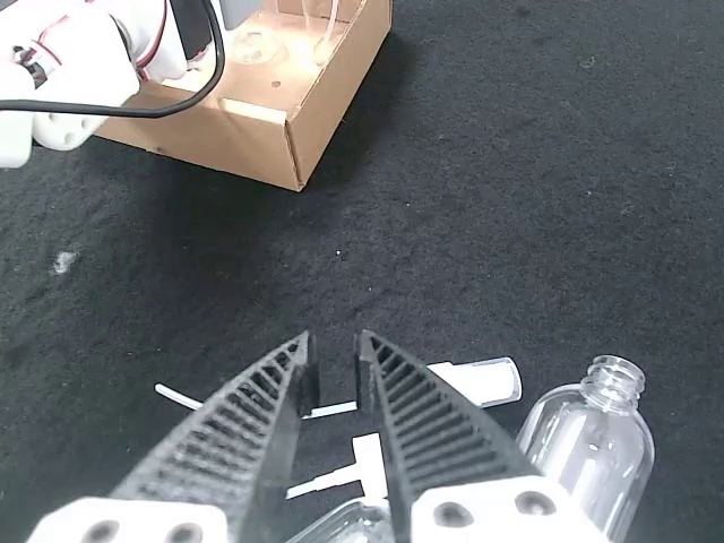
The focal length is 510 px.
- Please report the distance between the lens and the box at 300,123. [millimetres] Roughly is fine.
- It's 255 mm away.
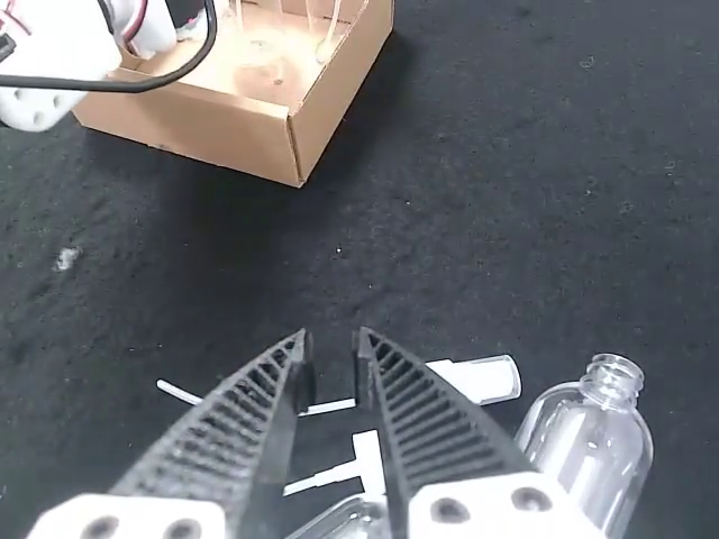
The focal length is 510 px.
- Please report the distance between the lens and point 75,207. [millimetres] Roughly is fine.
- It's 278 mm away.
